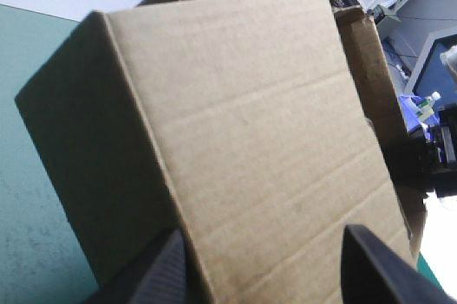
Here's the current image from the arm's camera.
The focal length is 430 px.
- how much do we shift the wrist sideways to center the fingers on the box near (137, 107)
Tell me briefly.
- About 34 millimetres left, I think.
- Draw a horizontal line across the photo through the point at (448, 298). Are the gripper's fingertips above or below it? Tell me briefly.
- The gripper's fingertips appear above the point at (448, 298) in the photo.
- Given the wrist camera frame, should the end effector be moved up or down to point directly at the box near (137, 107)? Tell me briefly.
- I'd say up.
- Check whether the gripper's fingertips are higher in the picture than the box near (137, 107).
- No.
